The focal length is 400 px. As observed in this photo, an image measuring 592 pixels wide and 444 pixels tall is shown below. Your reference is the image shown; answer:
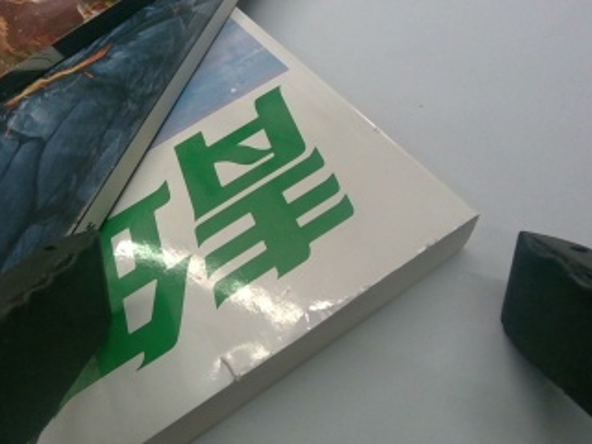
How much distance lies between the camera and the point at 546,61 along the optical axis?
13.9cm

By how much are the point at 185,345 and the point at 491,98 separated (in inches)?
4.69

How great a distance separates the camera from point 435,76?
0.142 metres

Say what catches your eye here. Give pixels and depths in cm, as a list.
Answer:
- dark magazine (17, 167): 11.0 cm
- green-lettered magazine (285, 243): 9.6 cm

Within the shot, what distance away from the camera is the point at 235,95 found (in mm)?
125

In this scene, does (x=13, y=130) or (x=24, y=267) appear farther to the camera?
(x=13, y=130)

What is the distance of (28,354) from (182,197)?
0.058m

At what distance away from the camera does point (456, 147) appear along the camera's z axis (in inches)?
4.94

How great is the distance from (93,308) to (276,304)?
3.7 centimetres

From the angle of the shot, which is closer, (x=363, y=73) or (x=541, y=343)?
(x=541, y=343)

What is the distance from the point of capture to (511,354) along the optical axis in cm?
9.4

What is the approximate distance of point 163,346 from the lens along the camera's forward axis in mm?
86

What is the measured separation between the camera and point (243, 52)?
5.34 inches

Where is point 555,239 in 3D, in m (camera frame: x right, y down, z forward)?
(0.049, 0.003, 0.080)

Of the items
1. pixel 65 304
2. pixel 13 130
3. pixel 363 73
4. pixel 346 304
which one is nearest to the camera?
pixel 65 304

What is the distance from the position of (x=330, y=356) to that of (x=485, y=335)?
3.7 cm

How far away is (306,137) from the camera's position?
112 mm

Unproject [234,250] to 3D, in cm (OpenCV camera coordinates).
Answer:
(-1.5, 0.7, 9.7)
